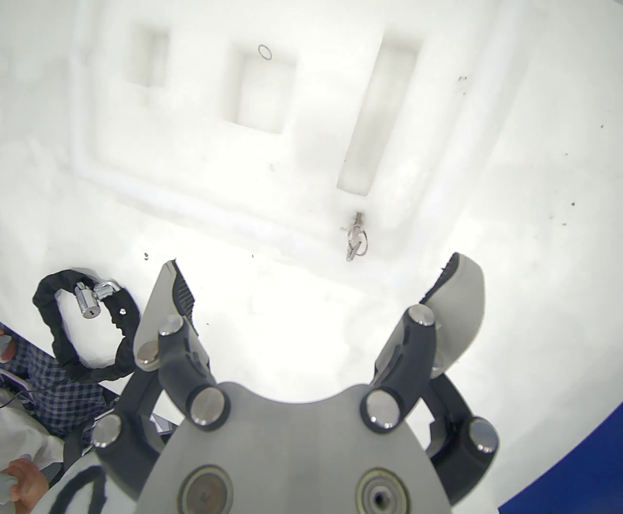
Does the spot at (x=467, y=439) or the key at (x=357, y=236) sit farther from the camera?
the key at (x=357, y=236)

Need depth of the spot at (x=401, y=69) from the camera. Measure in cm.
13.5 centimeters

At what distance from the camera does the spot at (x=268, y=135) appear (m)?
0.165 meters

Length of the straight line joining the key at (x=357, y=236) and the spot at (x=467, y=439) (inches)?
4.9 inches

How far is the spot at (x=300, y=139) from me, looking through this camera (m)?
0.162 meters

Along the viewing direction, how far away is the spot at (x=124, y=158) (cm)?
18.9 centimeters

